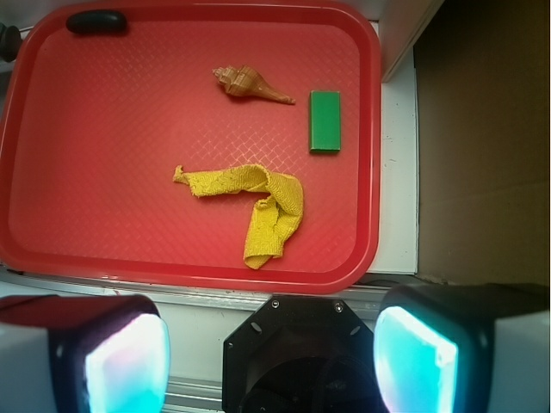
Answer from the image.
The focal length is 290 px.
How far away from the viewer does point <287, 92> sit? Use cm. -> Roughly 29.7 centimetres.
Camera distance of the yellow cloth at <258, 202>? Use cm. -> Roughly 26.9 centimetres.
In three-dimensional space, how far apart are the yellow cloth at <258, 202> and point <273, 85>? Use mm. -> Roughly 129 millimetres.
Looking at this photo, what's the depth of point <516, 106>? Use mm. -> Roughly 165 millimetres.
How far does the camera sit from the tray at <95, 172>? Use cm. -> Roughly 29.4 centimetres.
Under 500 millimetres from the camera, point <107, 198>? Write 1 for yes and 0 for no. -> 1
